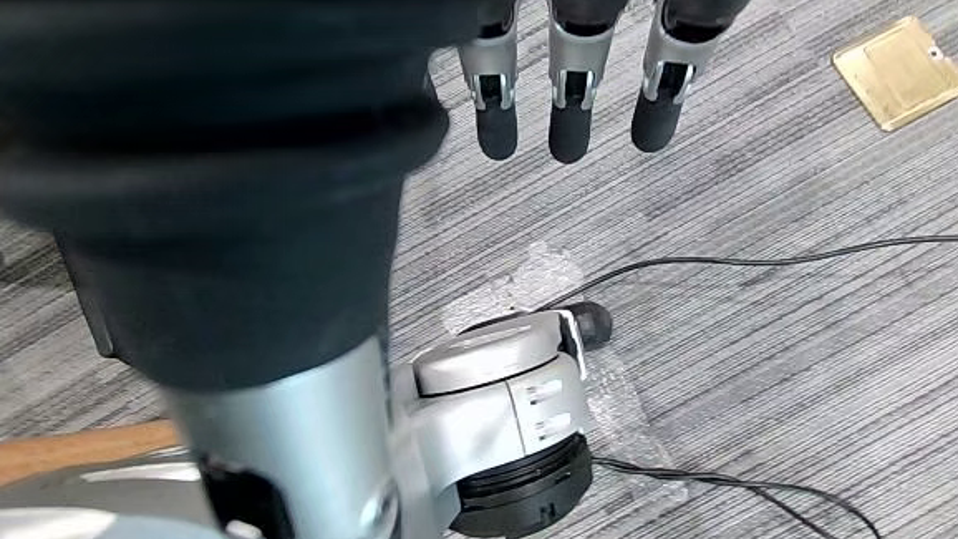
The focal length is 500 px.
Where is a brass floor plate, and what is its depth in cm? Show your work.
Location: (897, 70)
Edges: (879, 34), (924, 116)
Size in pixels = √((924 - 879)² + (116 - 34)²) = 94 px
Physical size ≈ 12.3 cm
Depth = focal length · physical size / size in pixels = 500 · 12.3 / 94 = 65.4 cm
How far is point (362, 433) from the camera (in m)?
0.110
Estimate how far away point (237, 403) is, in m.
0.084
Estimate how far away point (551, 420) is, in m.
0.272
